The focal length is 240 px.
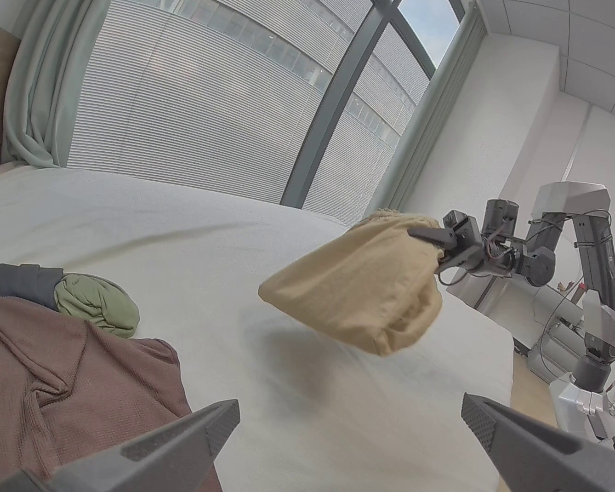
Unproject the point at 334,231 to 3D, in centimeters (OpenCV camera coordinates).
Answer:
(15.4, -8.8, 138.1)

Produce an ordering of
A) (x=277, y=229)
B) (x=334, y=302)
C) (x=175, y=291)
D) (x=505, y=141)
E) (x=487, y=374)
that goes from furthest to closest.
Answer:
(x=505, y=141) → (x=277, y=229) → (x=487, y=374) → (x=175, y=291) → (x=334, y=302)

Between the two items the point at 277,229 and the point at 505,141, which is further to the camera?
the point at 505,141

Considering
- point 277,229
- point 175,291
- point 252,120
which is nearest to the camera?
point 175,291

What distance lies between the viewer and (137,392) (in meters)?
0.191

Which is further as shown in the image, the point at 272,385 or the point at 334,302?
the point at 272,385

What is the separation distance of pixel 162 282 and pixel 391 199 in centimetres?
195.4

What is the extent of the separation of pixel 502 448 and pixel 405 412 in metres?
0.336

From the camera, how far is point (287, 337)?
1.282ft

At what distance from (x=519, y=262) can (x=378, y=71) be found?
178.2cm

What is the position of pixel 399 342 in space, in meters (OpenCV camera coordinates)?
(0.086, 0.090, 0.202)

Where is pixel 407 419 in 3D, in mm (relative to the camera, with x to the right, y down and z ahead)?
(148, 268, 286)

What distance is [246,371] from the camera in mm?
296

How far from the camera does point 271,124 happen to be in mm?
1399

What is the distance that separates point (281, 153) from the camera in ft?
5.032

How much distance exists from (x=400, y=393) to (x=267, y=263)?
450mm

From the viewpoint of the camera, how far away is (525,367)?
1550 mm

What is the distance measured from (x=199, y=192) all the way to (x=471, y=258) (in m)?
1.104

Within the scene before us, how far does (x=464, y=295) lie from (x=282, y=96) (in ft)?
8.169

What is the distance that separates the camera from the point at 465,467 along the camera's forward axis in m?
0.204

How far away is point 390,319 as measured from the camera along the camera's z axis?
0.689 feet

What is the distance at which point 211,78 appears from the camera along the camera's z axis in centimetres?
107.1

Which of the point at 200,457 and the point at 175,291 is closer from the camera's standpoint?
the point at 200,457
